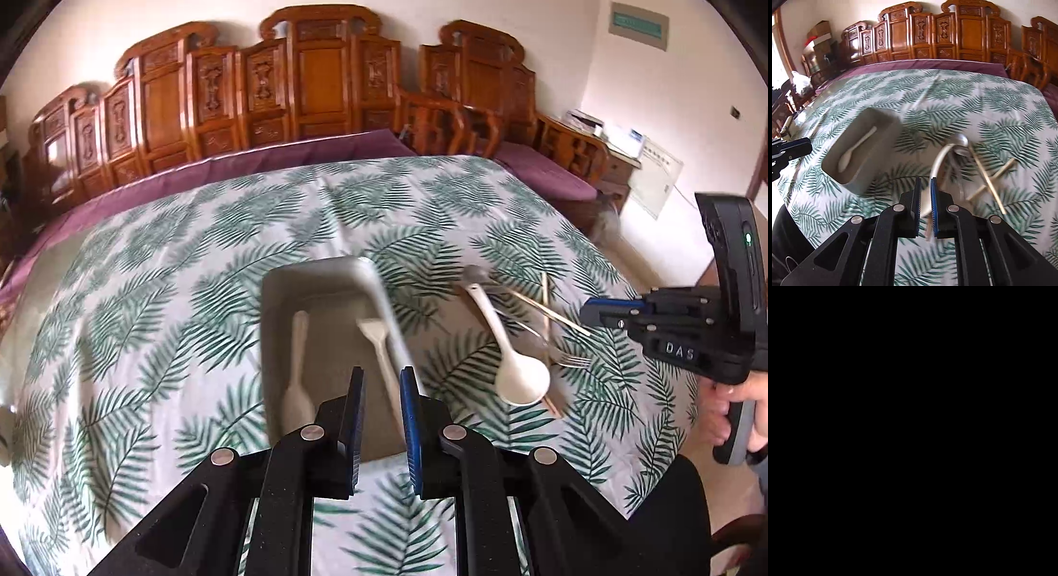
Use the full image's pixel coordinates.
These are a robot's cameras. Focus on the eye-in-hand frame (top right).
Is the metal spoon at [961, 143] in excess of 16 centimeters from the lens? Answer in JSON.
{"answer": true}
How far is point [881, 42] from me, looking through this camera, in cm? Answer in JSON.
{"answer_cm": 118.1}
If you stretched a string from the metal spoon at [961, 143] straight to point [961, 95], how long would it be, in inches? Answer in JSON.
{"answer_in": 8.5}
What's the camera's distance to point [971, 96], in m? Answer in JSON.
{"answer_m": 0.399}
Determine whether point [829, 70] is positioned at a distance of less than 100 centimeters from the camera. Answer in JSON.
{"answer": false}
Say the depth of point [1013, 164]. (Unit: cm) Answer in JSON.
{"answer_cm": 22.8}
